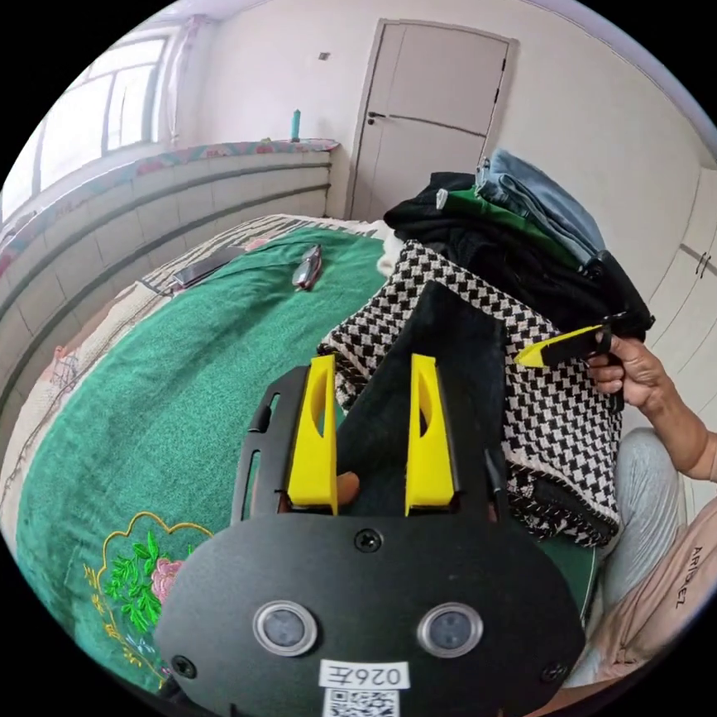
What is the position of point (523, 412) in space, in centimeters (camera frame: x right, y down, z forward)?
(20.2, 6.7, 23.8)

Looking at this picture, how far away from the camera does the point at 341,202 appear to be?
1.876 meters

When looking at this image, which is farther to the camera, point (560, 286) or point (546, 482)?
point (560, 286)

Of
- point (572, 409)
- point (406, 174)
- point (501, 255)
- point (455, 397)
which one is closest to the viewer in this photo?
point (455, 397)

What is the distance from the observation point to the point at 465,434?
0.252 feet

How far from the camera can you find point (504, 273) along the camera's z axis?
304 mm

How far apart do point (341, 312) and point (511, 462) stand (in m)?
0.318

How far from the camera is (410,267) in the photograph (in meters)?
0.329

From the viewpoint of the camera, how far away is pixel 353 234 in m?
0.618

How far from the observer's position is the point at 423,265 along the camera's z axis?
1.058ft

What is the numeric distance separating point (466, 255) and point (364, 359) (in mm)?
225

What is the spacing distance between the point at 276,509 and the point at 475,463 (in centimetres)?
6.4

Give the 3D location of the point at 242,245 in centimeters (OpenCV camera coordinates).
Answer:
(-31.5, -30.2, 54.5)

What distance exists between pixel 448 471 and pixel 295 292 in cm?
41.4

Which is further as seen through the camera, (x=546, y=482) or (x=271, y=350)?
(x=271, y=350)

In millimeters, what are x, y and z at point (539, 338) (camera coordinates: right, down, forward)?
(269, -31, 282)

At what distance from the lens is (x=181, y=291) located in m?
0.396

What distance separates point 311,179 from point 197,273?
5.748 feet

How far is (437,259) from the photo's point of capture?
0.320m

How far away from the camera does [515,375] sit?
0.266m

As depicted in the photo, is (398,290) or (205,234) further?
(205,234)

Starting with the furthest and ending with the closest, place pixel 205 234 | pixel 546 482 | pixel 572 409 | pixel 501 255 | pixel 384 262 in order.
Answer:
1. pixel 205 234
2. pixel 384 262
3. pixel 501 255
4. pixel 572 409
5. pixel 546 482

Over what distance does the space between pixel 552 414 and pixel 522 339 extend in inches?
4.66
